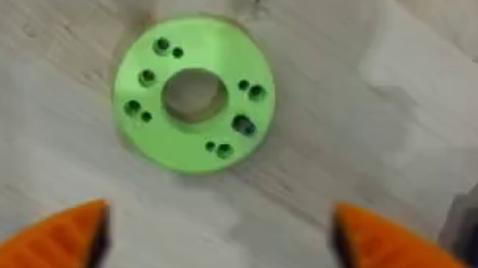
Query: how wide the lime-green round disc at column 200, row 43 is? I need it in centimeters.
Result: ~8.9 cm
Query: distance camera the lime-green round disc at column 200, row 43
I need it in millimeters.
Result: ~310 mm
